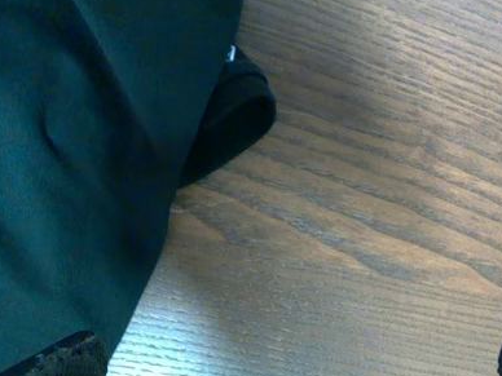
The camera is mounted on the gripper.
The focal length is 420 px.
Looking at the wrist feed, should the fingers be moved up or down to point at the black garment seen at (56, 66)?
up
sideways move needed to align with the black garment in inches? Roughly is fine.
4 inches to the left
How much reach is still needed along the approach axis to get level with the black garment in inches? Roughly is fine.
around 4 inches
